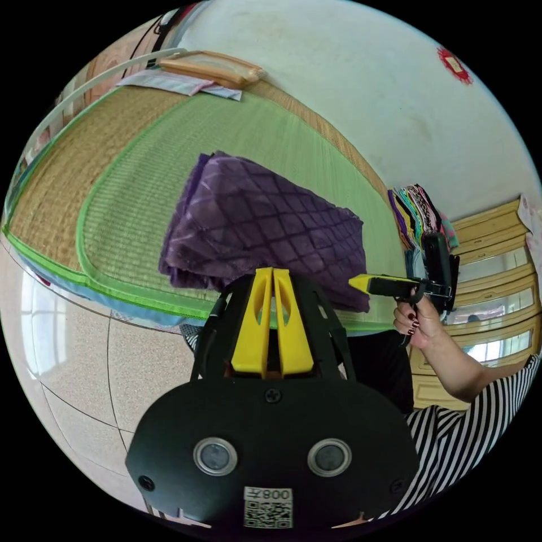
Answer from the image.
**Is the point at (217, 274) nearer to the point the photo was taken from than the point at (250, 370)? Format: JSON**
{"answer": false}

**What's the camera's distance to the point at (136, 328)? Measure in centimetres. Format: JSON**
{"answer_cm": 48.4}

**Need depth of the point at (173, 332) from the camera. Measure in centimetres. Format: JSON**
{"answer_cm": 56.4}

